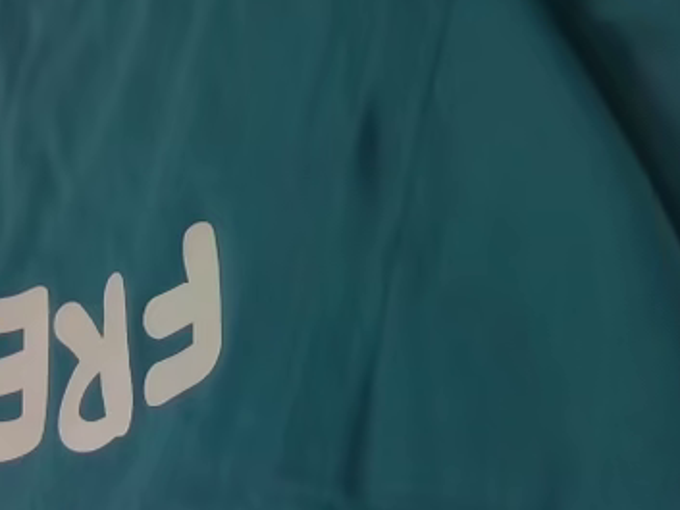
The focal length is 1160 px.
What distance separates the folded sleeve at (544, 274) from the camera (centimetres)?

25.0 cm

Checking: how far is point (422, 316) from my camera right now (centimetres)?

27.0 cm

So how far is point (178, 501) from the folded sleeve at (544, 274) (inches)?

4.8 in

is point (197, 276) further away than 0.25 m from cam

Yes

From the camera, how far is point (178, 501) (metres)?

0.309 m

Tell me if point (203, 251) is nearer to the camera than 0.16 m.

No

